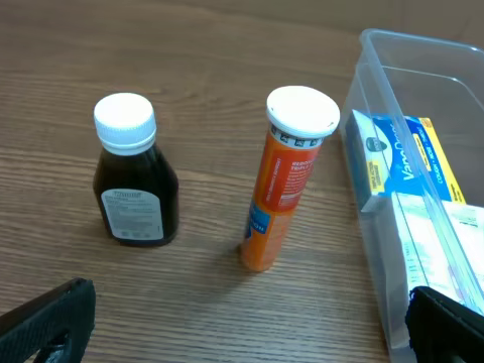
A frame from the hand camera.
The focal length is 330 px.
[request] What are the coordinates, in inches, of the brown bottle in a camera-centered frame with axes x right, y down, z forward?
[reply] -2.6, -0.1, 7.3
